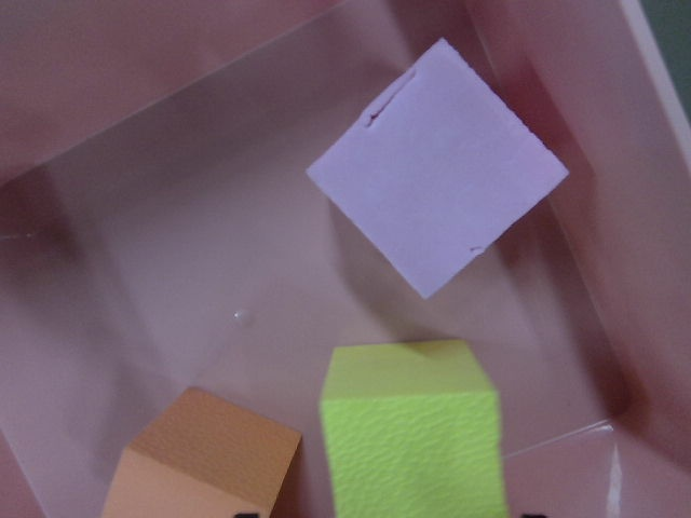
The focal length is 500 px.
1. From this vantage point, how far off is pixel (177, 480) (metres)?
0.188 metres
2. From this vantage point, how far off is pixel (487, 326) (metres)?
0.230 metres
3. From this vantage point, how far off is pixel (197, 376) (metres)?
0.249 metres
4. From this vantage point, how far off is pixel (280, 387) (metres)?
0.245 metres
5. From this vantage point, how far off is pixel (239, 464) (metres)?
0.206 metres
6. From this vantage point, how far off is pixel (464, 198) (metres)?
0.165 metres
